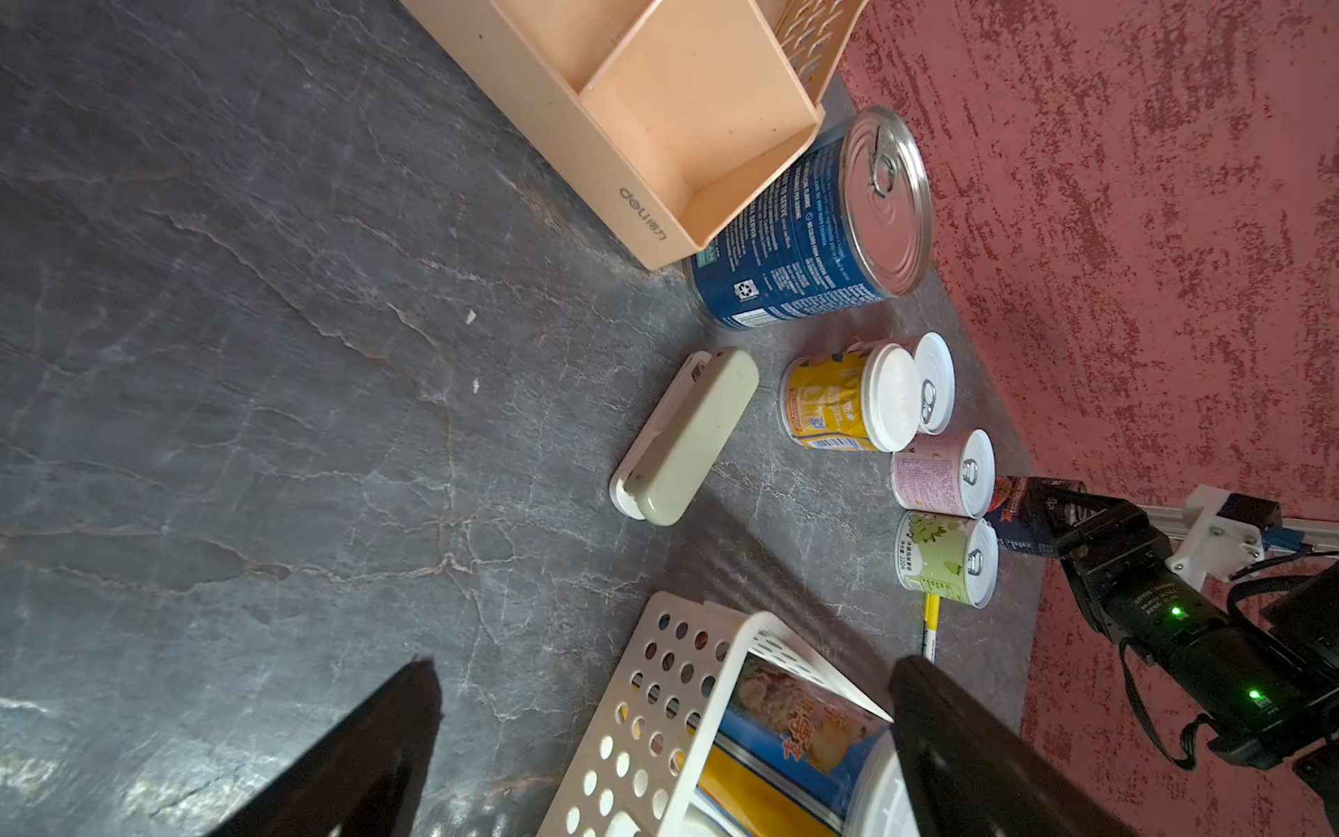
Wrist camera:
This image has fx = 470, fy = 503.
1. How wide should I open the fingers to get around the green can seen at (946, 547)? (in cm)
9.2 centimeters
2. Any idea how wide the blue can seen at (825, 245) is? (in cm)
7.4 centimeters
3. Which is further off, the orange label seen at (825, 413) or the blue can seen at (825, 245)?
the orange label
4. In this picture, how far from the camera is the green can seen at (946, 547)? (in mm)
420 millimeters
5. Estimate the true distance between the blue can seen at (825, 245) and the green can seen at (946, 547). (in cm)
32.4 centimeters
